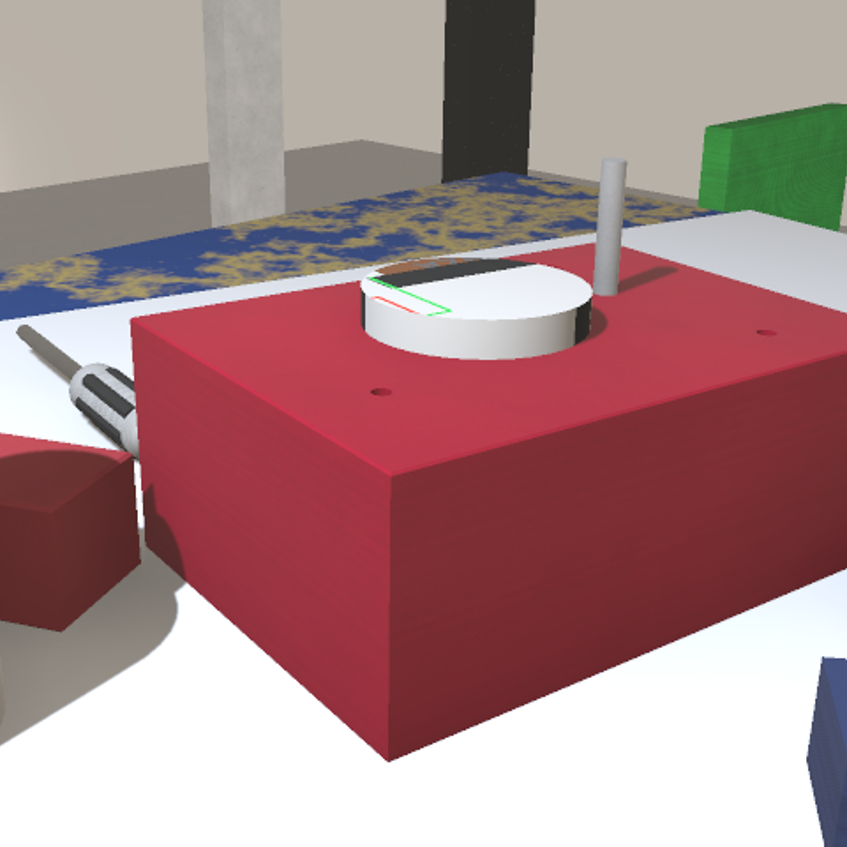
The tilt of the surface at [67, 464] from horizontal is 0°.
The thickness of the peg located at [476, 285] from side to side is 2.0 inches.
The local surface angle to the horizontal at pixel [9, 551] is 90°.
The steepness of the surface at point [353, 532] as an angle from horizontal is 90°.
